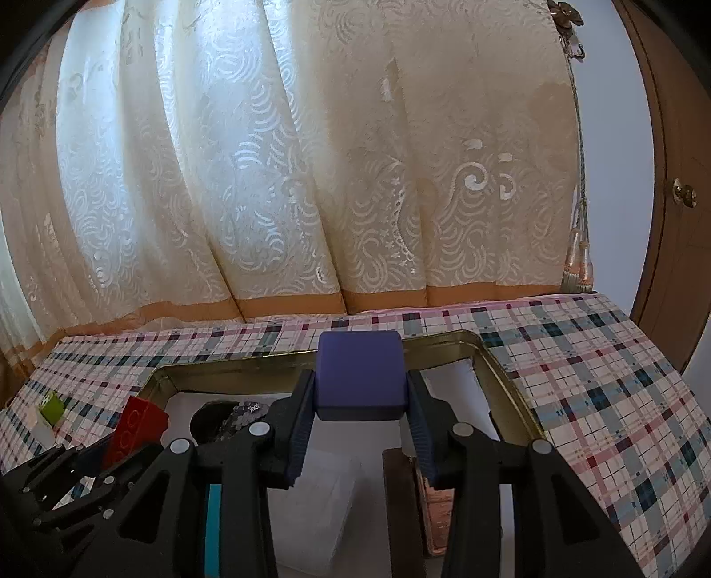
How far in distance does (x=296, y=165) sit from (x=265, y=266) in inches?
4.91

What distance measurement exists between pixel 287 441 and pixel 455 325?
10.08 inches

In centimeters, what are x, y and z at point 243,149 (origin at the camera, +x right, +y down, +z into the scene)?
(-11.7, -15.9, 22.7)

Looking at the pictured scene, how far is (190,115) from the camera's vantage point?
0.207 m

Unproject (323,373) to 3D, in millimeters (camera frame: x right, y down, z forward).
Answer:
(-15, 28, 113)

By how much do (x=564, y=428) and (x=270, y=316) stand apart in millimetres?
353

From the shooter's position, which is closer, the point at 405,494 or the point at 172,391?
the point at 405,494

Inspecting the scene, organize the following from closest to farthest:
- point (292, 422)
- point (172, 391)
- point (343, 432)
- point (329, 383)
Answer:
point (292, 422) < point (329, 383) < point (343, 432) < point (172, 391)

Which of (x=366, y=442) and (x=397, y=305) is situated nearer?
(x=366, y=442)

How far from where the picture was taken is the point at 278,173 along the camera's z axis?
0.243 metres

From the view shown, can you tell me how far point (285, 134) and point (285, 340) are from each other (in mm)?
225

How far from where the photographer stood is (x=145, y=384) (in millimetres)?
180

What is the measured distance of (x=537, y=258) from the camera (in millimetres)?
289

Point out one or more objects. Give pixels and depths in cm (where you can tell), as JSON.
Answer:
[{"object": "wooden door", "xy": [680, 222]}, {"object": "purple block", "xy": [360, 378], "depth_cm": 11.0}]

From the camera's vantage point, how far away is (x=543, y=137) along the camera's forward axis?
7.95 inches

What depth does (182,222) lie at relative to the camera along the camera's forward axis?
0.272 meters

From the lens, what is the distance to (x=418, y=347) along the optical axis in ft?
0.700

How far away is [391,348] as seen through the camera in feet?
0.395
